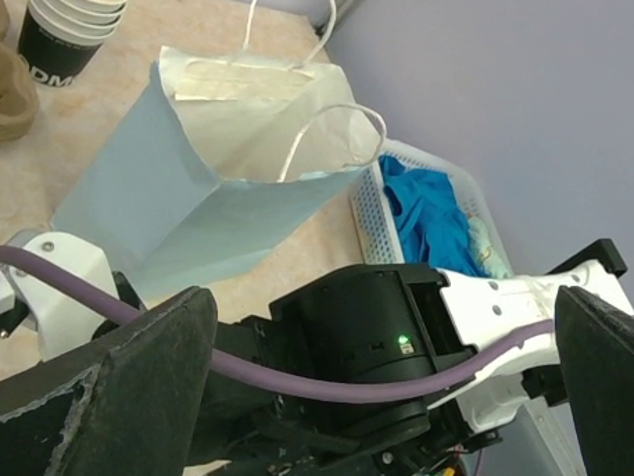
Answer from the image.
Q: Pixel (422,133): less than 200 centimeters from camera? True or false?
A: true
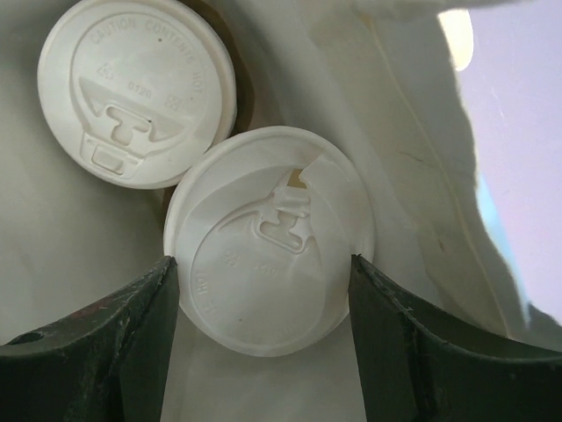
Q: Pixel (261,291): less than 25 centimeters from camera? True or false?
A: true
